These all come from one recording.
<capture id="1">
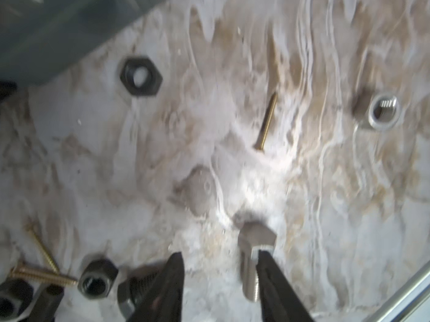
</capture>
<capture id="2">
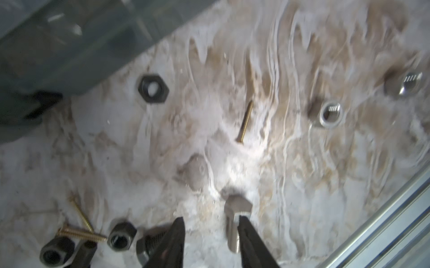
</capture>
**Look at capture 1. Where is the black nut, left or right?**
left

